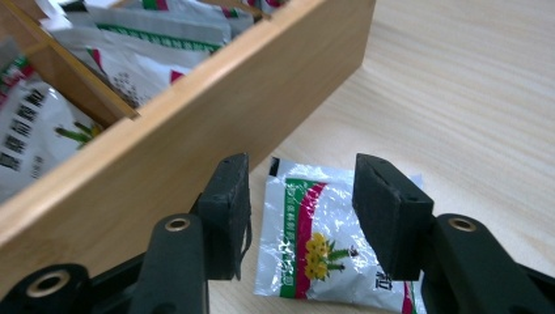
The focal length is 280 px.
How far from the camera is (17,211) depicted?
8.1cm

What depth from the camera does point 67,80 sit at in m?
0.136

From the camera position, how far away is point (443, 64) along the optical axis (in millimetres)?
203

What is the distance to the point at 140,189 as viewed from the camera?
10.5cm

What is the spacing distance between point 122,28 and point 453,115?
19.1 centimetres

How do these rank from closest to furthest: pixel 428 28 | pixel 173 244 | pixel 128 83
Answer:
pixel 173 244 < pixel 128 83 < pixel 428 28

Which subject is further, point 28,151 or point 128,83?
point 128,83

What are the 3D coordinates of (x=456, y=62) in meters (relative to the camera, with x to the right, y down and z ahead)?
(0.130, -0.069, 0.204)

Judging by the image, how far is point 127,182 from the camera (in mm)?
98

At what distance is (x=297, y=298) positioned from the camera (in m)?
0.130

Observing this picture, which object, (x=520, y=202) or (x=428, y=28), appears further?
(x=428, y=28)

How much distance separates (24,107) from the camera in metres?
0.120

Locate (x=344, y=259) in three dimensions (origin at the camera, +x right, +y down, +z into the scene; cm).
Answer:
(3.3, 4.8, 13.5)

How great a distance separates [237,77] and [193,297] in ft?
0.278

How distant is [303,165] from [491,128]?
118 mm

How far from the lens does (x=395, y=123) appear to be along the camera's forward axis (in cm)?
17.9

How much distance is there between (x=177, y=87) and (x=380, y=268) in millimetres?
117
